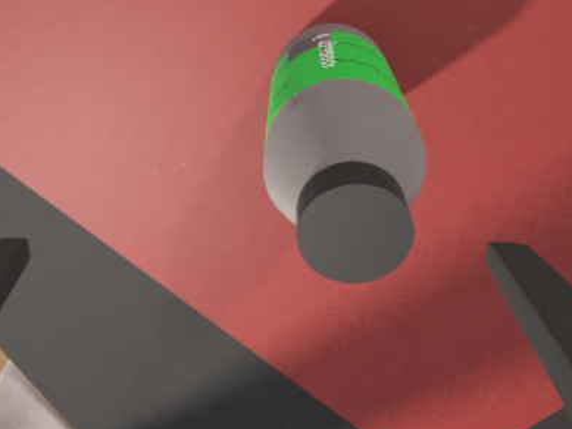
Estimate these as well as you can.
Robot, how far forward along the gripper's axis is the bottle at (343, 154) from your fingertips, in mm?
70

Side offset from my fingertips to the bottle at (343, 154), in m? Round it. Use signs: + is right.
0.02

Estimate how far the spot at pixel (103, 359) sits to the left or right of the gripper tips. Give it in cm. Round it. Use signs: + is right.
-9

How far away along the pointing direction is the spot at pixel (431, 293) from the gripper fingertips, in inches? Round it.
7

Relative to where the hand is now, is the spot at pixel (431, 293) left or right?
right

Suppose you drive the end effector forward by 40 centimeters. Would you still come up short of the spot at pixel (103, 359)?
no

